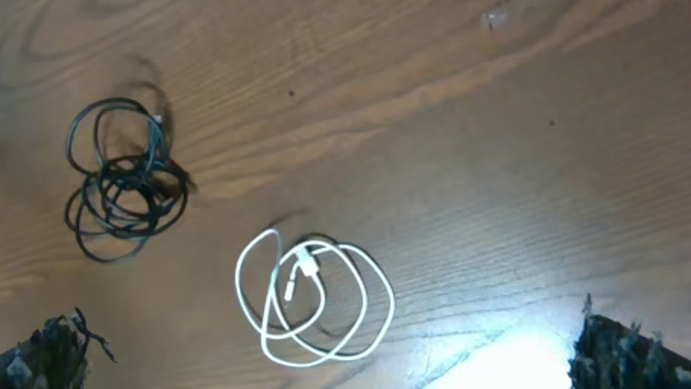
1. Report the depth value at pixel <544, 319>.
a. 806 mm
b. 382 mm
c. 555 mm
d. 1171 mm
b
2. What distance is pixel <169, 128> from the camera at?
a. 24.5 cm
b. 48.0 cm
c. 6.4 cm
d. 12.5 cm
b
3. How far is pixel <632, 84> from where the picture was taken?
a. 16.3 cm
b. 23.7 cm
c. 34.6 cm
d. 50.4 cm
c
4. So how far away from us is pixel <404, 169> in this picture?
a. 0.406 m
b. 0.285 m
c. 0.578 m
a
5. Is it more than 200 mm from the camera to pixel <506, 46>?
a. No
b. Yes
b
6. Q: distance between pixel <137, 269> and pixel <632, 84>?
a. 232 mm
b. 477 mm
b
